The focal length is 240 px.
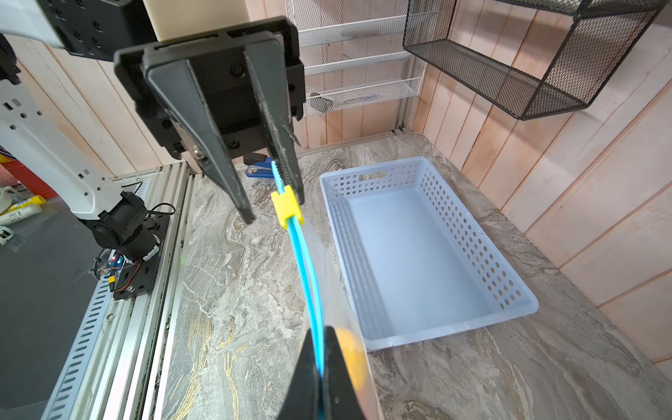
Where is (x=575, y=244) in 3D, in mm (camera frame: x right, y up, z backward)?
(453, -63, -420)

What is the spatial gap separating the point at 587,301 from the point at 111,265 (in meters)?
0.916

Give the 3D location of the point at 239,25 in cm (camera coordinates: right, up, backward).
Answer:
(-4.9, 10.2, -14.1)

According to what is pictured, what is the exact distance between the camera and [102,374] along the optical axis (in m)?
0.382

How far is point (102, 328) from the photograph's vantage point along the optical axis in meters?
0.430

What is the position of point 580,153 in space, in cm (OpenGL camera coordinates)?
(42.8, 8.3, -38.9)

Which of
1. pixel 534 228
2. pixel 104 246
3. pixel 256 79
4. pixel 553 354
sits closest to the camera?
pixel 256 79

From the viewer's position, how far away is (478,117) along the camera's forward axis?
1.830 feet

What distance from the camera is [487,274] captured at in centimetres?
40.3

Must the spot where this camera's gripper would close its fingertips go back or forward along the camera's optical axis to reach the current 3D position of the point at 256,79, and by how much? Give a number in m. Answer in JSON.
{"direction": "forward", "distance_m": 0.029}

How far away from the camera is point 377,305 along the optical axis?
0.419 metres

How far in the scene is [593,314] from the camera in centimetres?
38.8

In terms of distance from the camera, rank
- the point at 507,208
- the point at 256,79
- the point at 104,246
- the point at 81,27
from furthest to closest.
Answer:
the point at 507,208 → the point at 104,246 → the point at 81,27 → the point at 256,79

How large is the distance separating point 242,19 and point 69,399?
0.561 metres

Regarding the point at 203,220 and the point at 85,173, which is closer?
the point at 85,173

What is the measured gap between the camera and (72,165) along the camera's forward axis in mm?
350

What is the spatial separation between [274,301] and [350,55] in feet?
1.895

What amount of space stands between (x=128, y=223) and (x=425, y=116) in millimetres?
807

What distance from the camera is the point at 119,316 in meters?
0.442

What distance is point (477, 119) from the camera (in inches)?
22.23

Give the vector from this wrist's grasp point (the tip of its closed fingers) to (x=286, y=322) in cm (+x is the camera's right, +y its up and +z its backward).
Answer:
(-6.5, -13.9, -31.9)

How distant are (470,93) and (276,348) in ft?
2.194

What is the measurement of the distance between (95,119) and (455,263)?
920 mm

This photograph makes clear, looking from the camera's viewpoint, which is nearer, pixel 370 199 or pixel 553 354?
pixel 553 354

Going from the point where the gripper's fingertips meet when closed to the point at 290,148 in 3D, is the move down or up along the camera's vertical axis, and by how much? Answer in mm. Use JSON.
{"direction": "up", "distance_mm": 79}

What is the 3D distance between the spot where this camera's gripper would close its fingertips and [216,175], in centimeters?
8.8

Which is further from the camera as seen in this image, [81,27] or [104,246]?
[104,246]
